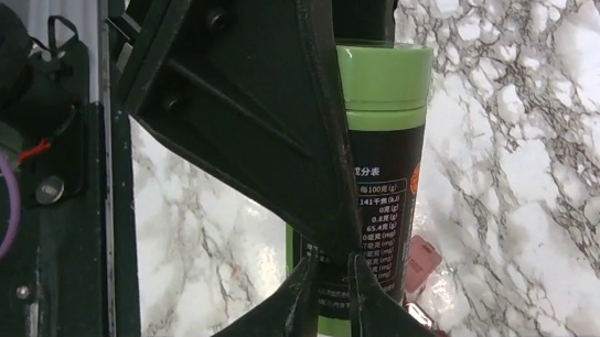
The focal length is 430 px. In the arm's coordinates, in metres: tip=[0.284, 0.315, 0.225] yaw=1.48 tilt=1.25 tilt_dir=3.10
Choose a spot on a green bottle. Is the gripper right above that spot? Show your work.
Green bottle: pixel (386, 76)
Spot straight below the gripper: (333, 267)
Gap right in the picture ≈ 0.023 m
Gap up in the picture ≈ 0.048 m
Picture right, in the arm's axes = (cos(yaw), sin(yaw)) = (cos(1.48), sin(1.48)) = (0.091, 0.996)
Picture up, in the arm's axes = (-sin(yaw), cos(yaw)) = (-0.996, 0.091)
Move = gap right × picture right + gap up × picture up = 0.023 × (0.091, 0.996) + 0.048 × (-0.996, 0.091) = (-0.046, 0.027) m
New position = tip + move = (0.284, 0.315) + (-0.046, 0.027) = (0.238, 0.342) m
Distance to move = √((-0.046)² + 0.027²) = 0.053 m
Lined up (within 0.02 m)? 0.053 ≥ 0.02, so no
